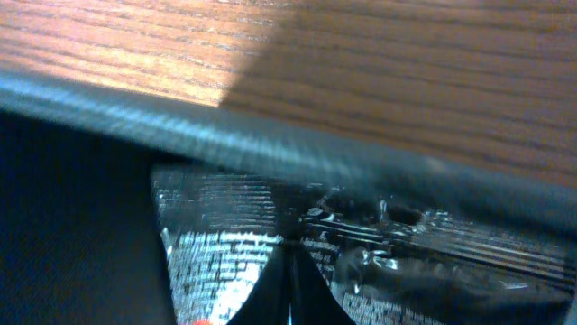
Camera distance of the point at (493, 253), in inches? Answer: 4.0 in.
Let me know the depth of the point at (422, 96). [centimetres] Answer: 9.8 cm.
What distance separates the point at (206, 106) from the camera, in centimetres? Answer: 11.5 cm.
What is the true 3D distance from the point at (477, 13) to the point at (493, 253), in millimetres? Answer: 80 mm.
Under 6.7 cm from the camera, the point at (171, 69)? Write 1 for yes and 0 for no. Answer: 0
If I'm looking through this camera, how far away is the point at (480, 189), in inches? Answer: 3.9 in.
